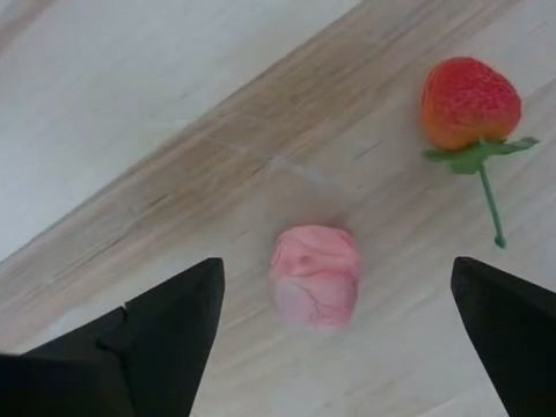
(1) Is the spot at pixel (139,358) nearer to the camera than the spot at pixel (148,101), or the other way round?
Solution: spot at pixel (139,358)
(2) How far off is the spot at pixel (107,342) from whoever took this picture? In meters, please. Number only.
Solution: 0.064
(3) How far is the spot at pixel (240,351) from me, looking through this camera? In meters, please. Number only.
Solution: 0.135
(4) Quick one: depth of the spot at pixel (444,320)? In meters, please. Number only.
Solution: 0.128
